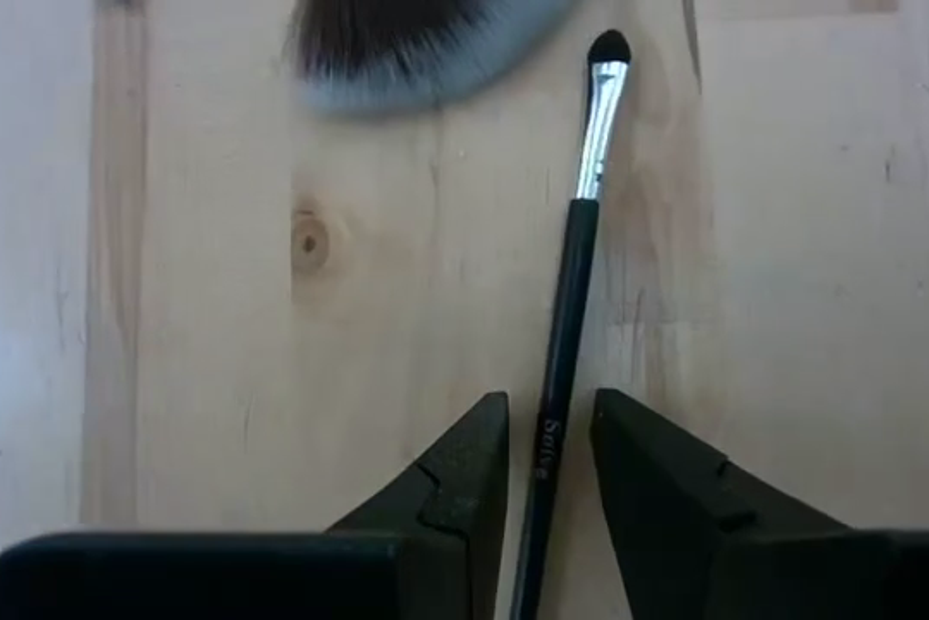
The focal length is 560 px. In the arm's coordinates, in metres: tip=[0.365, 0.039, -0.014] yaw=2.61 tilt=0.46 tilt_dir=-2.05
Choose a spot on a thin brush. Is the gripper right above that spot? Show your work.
Thin brush: pixel (566, 278)
Where the gripper would land: (553, 412)
Gap right in the image: about 0.002 m
Gap up in the image: about 0.026 m
Image right, in the arm's axes = (cos(yaw), sin(yaw)) = (cos(2.61), sin(2.61)) = (-0.862, 0.507)
Image up, in the arm's axes = (-sin(yaw), cos(yaw)) = (-0.507, -0.862)
Move = gap right * image right + gap up * image up = 0.002 * (-0.862, 0.507) + 0.026 * (-0.507, -0.862) = (-0.015, -0.021) m
New position = tip + move = (0.365, 0.039) + (-0.015, -0.021) = (0.350, 0.018) m
Distance to move = sqrt((-0.015)^2 + (-0.021)^2) = 0.026 m
Lined up (within 0.02 m)? 0.026 >= 0.02, so no
